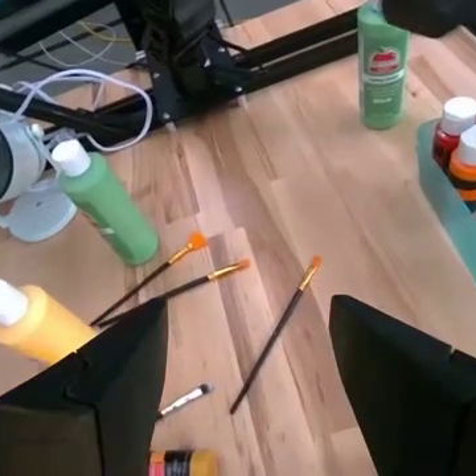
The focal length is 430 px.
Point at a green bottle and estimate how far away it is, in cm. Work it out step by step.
Pixel: (91, 185)
Endpoints: (87, 216), (122, 186)
Size in pixels = √((122 − 87)² + (216 − 186)²) = 46 px
Real size ≈ 4.5 cm
Depth = focal length × real size / size in pixels = 430 × 4.5 / 46 = 42.1 cm
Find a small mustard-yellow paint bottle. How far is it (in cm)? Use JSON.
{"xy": [36, 325], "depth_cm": 31.8}
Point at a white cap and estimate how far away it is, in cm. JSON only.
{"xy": [0, 299], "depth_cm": 30.4}
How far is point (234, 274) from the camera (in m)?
0.45
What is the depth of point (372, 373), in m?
0.08
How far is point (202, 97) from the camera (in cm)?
60.0
